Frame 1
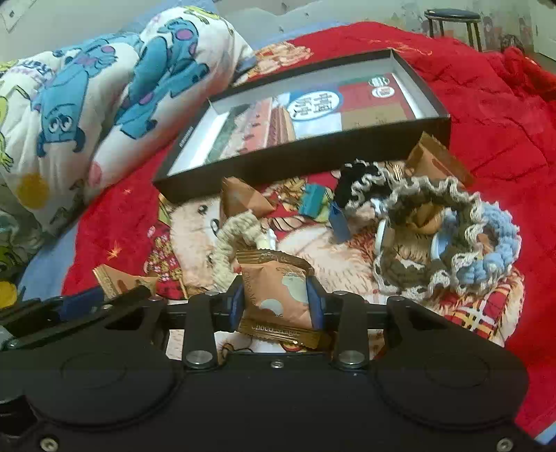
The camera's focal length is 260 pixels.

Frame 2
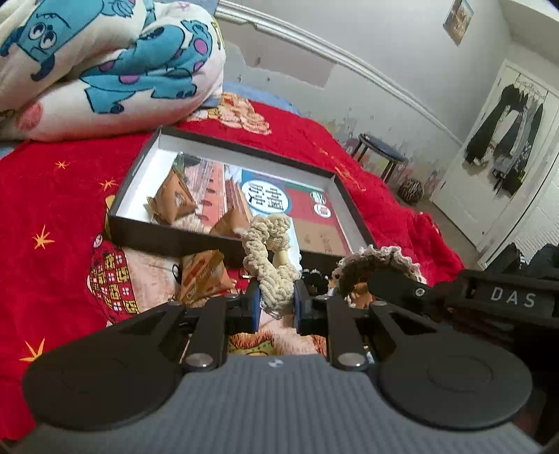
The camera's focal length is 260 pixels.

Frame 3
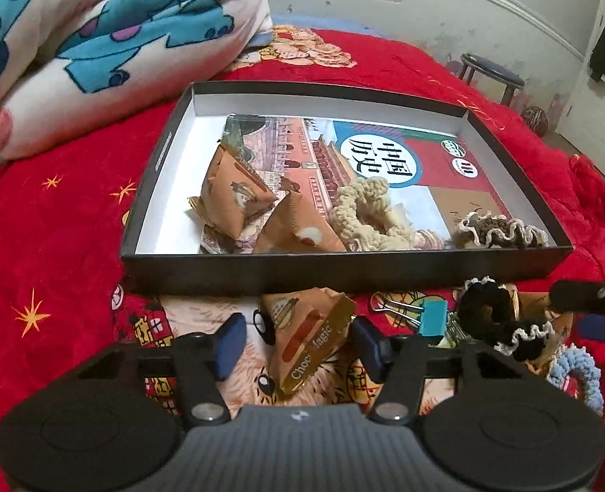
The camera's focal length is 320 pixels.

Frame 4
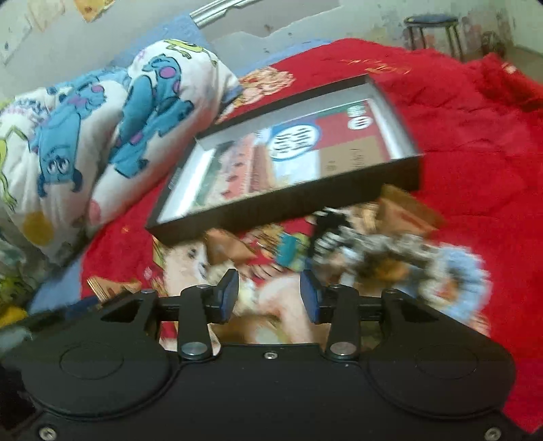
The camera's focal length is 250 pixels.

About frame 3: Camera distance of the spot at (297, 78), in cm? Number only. 39.1
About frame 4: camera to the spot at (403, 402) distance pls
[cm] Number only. 3.4
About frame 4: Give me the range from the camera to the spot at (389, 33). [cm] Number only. 106.9
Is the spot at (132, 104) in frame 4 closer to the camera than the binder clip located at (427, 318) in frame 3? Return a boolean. False
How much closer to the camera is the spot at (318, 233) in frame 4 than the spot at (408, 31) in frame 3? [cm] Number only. 89.0
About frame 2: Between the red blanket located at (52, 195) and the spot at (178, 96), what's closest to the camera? red blanket located at (52, 195)
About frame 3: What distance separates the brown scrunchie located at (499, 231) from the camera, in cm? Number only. 17.6
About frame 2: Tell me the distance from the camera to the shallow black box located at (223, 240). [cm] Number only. 24.3
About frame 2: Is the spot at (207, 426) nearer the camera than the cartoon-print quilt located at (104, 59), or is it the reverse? spot at (207, 426)
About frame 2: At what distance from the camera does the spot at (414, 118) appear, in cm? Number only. 175.9
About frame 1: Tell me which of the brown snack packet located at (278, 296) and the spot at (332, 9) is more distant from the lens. spot at (332, 9)
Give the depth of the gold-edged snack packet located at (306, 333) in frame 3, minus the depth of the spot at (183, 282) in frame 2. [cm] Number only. -9.4
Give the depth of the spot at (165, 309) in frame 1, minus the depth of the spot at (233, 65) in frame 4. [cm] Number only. -98.7
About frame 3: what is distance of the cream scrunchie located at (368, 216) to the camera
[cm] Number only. 21.6
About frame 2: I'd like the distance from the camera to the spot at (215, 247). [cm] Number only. 24.7
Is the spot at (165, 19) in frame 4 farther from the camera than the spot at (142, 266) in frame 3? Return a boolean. True
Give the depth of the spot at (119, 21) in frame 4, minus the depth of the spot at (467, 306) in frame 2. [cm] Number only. 68.7
